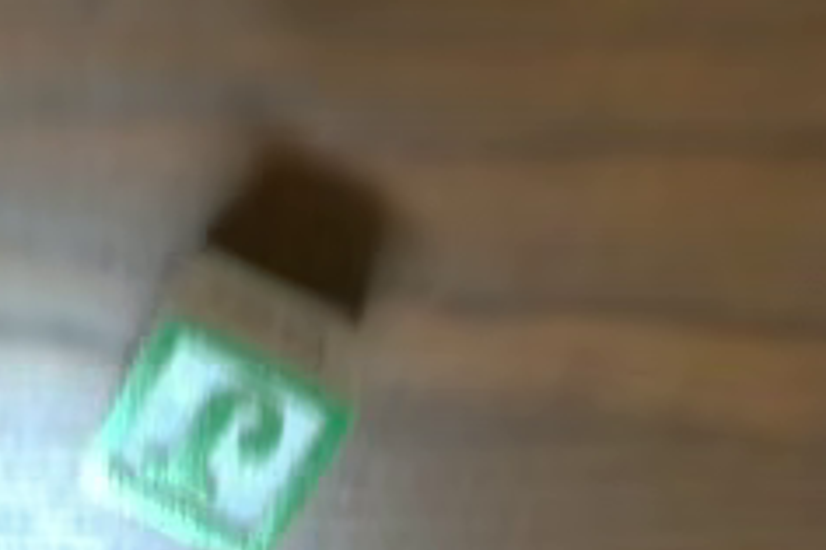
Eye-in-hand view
The range from the camera to the green block at (222, 432) is 15.5 cm.
From the image, the width of the green block at (222, 432) is estimated at 2.9 cm.
